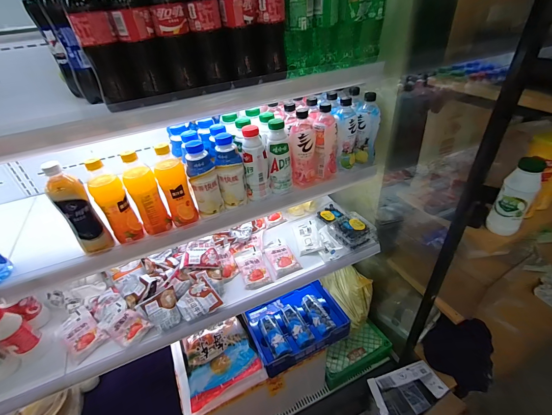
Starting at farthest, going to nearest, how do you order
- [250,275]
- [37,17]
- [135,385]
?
[135,385] → [250,275] → [37,17]

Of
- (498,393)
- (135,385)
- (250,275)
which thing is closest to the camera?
(250,275)

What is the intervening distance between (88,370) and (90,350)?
0.044m

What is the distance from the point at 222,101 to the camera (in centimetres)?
122.5

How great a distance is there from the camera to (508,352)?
110.4 centimetres

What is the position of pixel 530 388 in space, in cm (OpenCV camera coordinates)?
(95.9, 68.0, 105.9)

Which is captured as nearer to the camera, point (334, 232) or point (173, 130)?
point (173, 130)

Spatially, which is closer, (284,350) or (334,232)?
(284,350)

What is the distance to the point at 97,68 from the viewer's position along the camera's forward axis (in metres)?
0.501

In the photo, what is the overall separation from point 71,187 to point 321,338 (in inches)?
28.72

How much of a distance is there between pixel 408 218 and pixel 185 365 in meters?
0.870

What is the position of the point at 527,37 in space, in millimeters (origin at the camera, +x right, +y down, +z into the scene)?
(392, -264, 438)

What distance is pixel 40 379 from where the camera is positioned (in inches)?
30.09

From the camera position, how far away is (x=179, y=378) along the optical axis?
0.812 metres

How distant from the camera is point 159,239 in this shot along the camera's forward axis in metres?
0.703

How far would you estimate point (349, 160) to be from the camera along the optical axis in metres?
0.790

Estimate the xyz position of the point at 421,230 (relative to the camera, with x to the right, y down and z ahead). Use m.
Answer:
(0.537, 0.084, 1.037)

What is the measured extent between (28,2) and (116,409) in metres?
1.222

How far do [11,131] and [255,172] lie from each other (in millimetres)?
643

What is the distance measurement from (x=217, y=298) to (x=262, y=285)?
0.140 metres

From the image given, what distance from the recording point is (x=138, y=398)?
1068 millimetres

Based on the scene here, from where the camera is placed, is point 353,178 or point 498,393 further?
point 498,393

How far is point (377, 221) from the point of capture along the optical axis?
39.25 inches
